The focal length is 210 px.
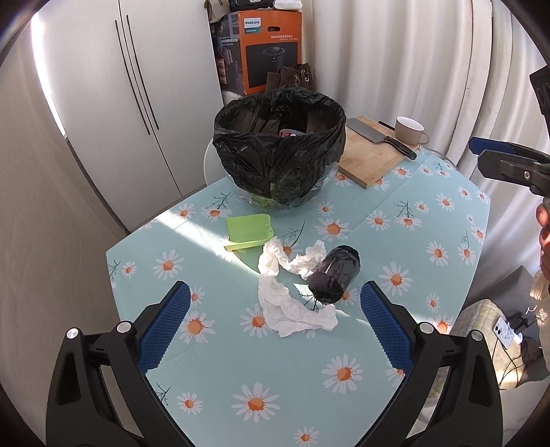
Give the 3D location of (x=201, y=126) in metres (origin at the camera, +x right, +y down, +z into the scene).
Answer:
(-0.488, -0.646, 1.251)

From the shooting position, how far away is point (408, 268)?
33.1 centimetres

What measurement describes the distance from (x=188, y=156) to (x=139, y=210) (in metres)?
0.52

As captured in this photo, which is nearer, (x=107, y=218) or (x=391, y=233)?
(x=391, y=233)

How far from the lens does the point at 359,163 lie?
50.0 centimetres

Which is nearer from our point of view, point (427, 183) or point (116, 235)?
point (427, 183)

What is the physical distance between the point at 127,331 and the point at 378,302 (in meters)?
0.11

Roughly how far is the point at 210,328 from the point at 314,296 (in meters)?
0.17

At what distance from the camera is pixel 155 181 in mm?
1266

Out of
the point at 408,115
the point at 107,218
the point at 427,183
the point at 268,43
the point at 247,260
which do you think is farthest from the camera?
the point at 107,218

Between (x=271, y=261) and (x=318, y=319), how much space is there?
0.12 m

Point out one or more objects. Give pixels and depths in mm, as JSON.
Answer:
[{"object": "green scrap", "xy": [250, 230], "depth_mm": 387}, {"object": "cleaver", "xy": [387, 138], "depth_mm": 562}, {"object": "wooden cutting board", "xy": [370, 155], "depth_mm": 523}, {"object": "black bag", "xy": [279, 148], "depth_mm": 278}, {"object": "beige mug", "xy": [409, 131], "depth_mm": 520}]

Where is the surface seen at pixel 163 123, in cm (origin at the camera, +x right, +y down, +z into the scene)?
(-67.6, -61.2, 106.3)

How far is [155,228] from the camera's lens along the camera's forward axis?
0.43 m

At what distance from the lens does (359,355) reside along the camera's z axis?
0.825ft

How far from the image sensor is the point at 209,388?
0.23 m

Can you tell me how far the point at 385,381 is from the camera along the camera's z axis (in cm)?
21.7

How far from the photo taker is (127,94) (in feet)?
2.58
